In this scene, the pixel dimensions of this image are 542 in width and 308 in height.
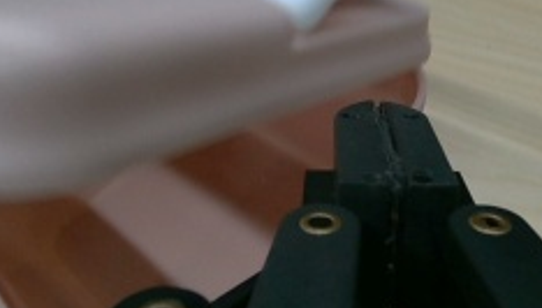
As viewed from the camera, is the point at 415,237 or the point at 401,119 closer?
the point at 415,237

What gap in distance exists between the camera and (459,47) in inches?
14.23

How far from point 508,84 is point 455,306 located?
0.975 ft

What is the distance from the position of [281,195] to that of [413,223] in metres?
0.245

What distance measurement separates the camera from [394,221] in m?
0.081

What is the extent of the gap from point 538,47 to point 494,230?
329mm

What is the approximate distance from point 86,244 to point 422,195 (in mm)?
300

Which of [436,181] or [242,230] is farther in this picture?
[242,230]

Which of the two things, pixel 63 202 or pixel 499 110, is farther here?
pixel 63 202

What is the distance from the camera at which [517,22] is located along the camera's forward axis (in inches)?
14.27

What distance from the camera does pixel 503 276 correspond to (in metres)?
0.059

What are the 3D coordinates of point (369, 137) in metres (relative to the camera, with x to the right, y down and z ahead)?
(0.019, -0.003, 0.096)

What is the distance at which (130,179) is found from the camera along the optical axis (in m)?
0.364

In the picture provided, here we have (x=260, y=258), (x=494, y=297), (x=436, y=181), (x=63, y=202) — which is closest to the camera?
(x=494, y=297)

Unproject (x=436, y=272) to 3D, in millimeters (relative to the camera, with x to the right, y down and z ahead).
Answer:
(27, 19, 80)

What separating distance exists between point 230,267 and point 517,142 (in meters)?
0.190

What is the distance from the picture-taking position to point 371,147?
0.092m

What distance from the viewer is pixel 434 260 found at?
80 mm

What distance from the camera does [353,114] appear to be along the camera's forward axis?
4.64 inches

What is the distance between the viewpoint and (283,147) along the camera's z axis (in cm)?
34.5

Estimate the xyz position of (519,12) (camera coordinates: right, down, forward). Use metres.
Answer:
(0.196, -0.111, 0.368)

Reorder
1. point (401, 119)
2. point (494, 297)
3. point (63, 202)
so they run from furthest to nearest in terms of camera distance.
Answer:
point (63, 202) > point (401, 119) > point (494, 297)
